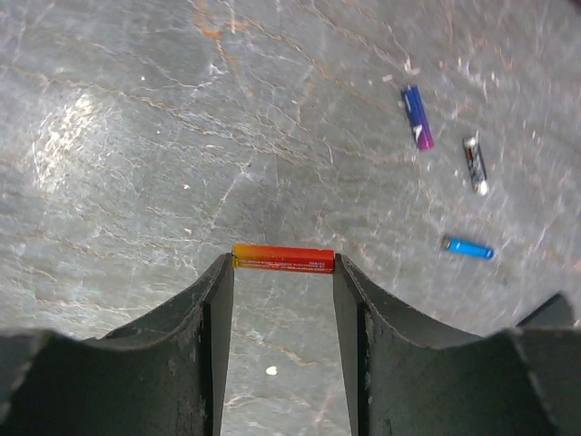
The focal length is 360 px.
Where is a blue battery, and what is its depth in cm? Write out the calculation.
Pixel: (450, 244)
Edge pixels: (442, 242), (493, 254)
Apparent size = sqrt((493 - 442)^2 + (254 - 242)^2) = 52 px
Physical size ≈ 4.1 cm
Depth = focal length * physical size / apparent size = 360 * 4.1 / 52 = 28.4 cm
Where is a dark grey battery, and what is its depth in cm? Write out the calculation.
Pixel: (473, 150)
Edge pixels: (469, 137), (482, 195)
Apparent size = sqrt((482 - 469)^2 + (195 - 137)^2) = 59 px
Physical size ≈ 4.4 cm
Depth = focal length * physical size / apparent size = 360 * 4.4 / 59 = 26.8 cm
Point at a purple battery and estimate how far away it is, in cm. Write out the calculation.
Pixel: (410, 94)
Edge pixels: (408, 86), (426, 149)
Apparent size = sqrt((426 - 408)^2 + (149 - 86)^2) = 66 px
Physical size ≈ 4.3 cm
Depth = focal length * physical size / apparent size = 360 * 4.3 / 66 = 23.5 cm
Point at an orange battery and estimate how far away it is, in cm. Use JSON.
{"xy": [249, 256], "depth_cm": 14.6}
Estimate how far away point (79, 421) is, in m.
0.04
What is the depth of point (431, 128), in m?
0.25
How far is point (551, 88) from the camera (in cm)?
27.5
